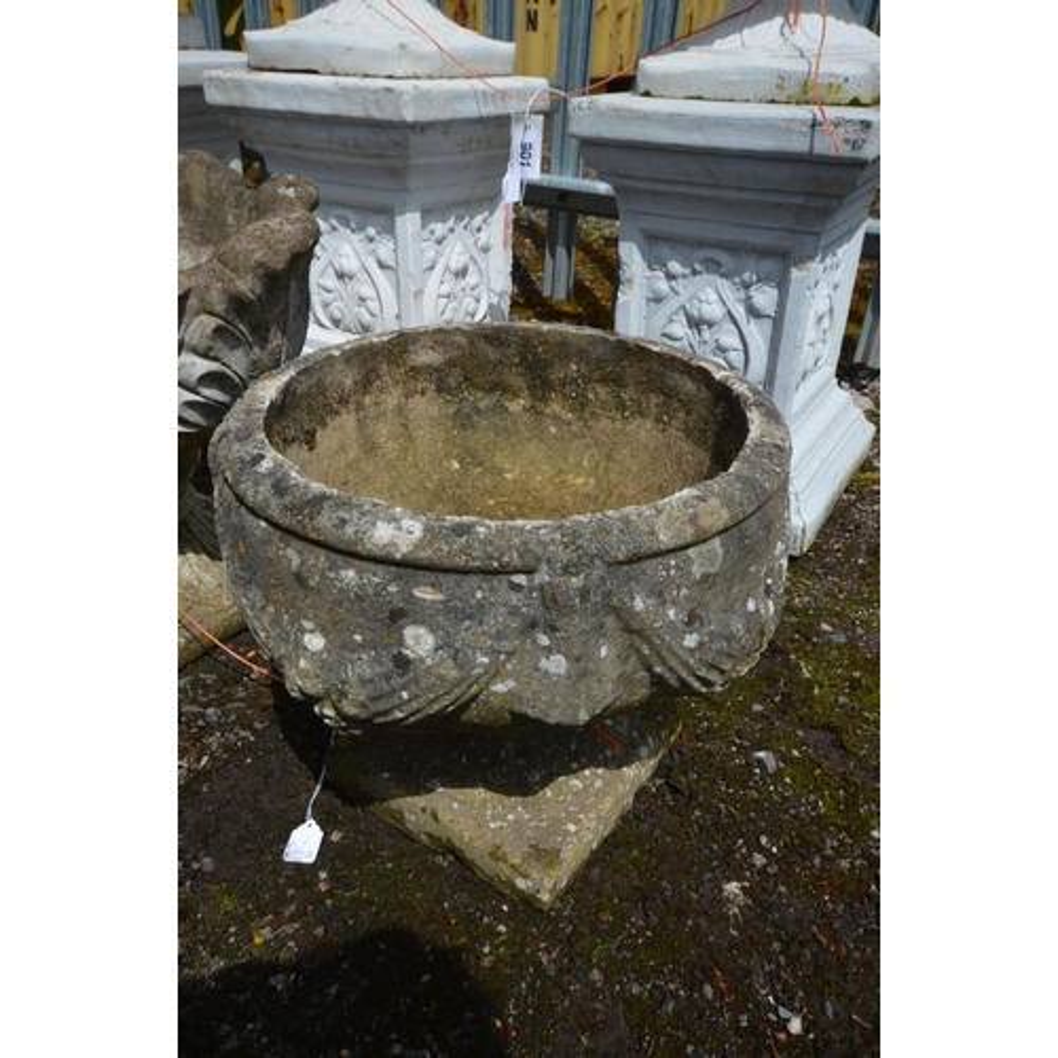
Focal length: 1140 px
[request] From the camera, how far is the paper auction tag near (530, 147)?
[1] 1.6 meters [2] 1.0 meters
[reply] [1] 1.6 meters
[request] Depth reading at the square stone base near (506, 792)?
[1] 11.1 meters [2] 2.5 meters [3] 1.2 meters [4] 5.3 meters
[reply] [3] 1.2 meters
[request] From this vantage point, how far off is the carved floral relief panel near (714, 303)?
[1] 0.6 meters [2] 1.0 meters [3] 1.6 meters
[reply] [3] 1.6 meters
